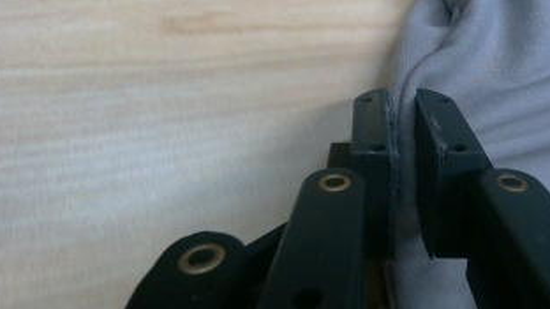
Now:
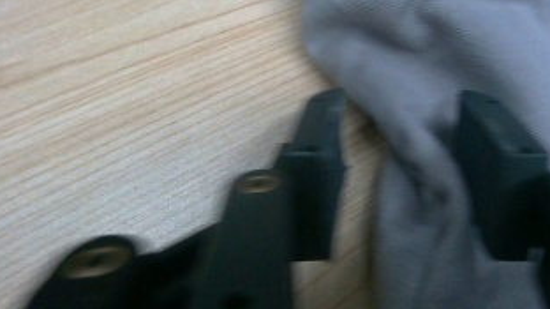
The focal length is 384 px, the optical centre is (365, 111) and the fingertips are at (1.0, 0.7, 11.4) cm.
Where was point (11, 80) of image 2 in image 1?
[221, 27]
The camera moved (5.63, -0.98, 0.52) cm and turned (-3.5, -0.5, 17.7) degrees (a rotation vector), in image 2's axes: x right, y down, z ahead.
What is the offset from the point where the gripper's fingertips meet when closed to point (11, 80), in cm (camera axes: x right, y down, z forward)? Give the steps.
Match in image 1: (221, 27)
Lens distortion: small
Corrected for the turn = (221, 27) rotated by (3.5, 0.5, -17.7) degrees = (201, 51)
Parallax in x = 201 − 11 = 190 px
Pixels from centre = 201 − 365 = -164 px
Depth = (focal length × move right − pixels from centre × move ahead) / parallax = (384 × 5.63 − (-164) × 0.52) / 190 = (2161.92 − (-85.28)) / 190 = 2247.2 / 190 = 11.8 cm
Right of the camera = (x − centre x) × depth / focal length = (11 − 365) × 11.8 / 384 = -10.9 cm
Down from the camera = (y − centre y) × depth / focal length = (80 − 111) × 11.8 / 384 = -1.0 cm
Offset = (right, down, depth) − fingertips = (-10.9, -1.0, 11.8) − (1.0, 0.7, 11.4) = (-11.9, -1.7, 0.4) cm
Between the fingers? no
